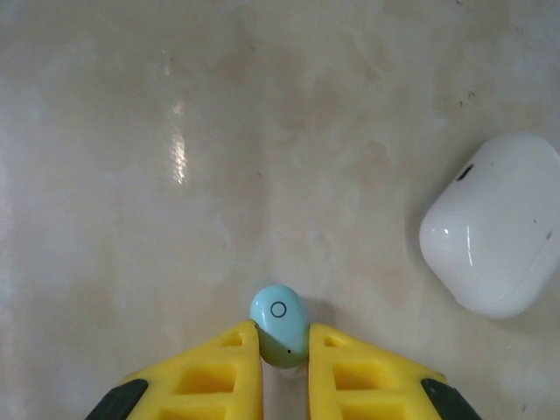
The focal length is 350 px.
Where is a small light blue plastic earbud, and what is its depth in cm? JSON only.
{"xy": [278, 312], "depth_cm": 8.9}
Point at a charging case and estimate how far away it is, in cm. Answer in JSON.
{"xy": [491, 231], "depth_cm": 10.1}
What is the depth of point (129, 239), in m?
0.090
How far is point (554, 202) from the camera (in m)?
0.109
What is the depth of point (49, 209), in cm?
8.5
